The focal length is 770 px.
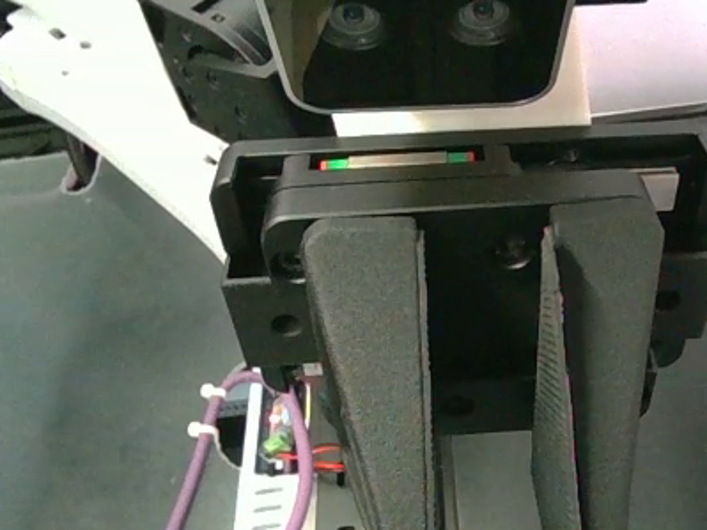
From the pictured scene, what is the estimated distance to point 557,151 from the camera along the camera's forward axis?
14.9cm

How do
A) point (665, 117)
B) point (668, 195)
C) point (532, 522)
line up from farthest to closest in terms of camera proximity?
point (665, 117)
point (532, 522)
point (668, 195)

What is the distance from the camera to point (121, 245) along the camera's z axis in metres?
0.638

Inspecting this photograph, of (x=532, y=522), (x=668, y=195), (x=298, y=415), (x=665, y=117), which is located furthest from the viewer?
(x=665, y=117)

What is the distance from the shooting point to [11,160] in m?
0.738

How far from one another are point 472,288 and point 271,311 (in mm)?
43

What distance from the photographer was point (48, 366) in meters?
0.571

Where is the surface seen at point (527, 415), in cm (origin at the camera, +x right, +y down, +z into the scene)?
(3.7, 3.2, 16.2)

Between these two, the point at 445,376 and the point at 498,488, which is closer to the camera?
the point at 445,376

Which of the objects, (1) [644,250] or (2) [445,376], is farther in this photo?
(2) [445,376]

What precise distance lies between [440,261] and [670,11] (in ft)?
1.926

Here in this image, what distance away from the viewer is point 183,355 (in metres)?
0.552

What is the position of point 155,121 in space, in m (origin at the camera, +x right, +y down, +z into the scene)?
(-0.094, -0.070, 0.394)

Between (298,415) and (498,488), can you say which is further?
(298,415)

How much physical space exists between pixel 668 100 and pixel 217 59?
1.846 ft

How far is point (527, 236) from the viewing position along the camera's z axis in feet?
0.444

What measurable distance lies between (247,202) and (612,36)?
0.576 meters

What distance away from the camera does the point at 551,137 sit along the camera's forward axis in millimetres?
148

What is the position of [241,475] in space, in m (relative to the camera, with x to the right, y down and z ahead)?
(-0.064, 0.127, 0.482)

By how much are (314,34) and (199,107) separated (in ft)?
0.567

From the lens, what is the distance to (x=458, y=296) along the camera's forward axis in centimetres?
14.5

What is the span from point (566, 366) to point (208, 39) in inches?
6.93

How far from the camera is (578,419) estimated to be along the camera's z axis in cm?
12.0
